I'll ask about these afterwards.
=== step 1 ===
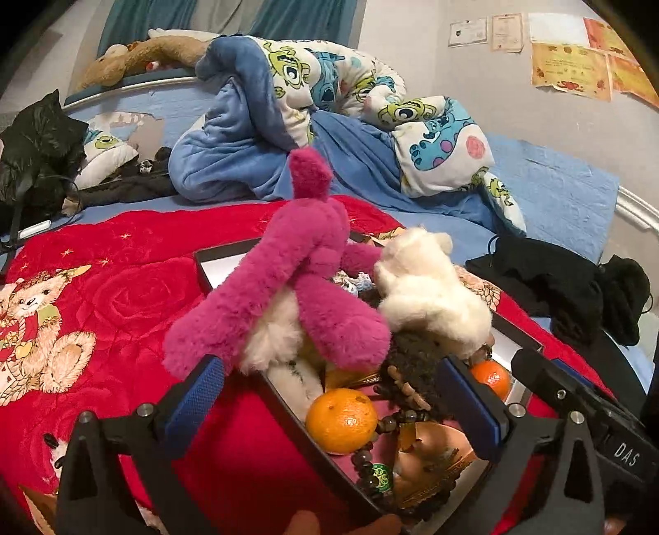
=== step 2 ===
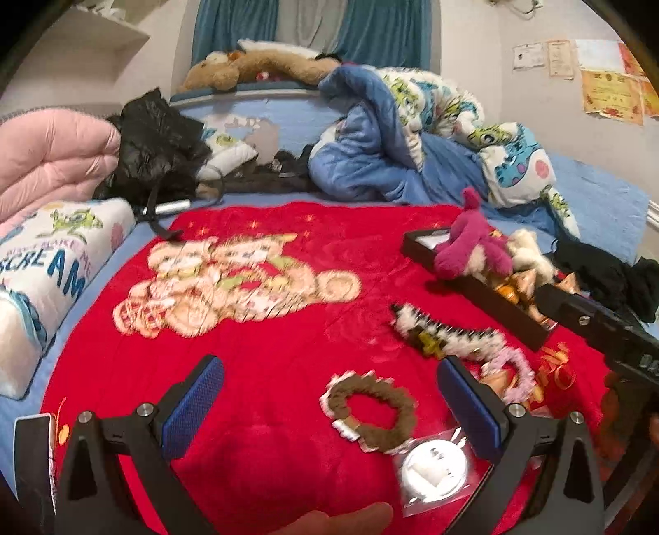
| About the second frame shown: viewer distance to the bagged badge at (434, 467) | 5.4 inches |
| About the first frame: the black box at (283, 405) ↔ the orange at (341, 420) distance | 1.2 inches |
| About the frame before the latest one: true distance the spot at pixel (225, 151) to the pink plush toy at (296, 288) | 23.6 inches |
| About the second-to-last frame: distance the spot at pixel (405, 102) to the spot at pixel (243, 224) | 29.6 inches |
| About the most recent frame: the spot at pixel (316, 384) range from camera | 8.1 inches |
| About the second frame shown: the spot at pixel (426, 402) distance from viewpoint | 7.6 inches |
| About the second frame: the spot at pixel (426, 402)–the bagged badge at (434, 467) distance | 2.5 inches |
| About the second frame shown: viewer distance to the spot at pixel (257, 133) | 42.6 inches |
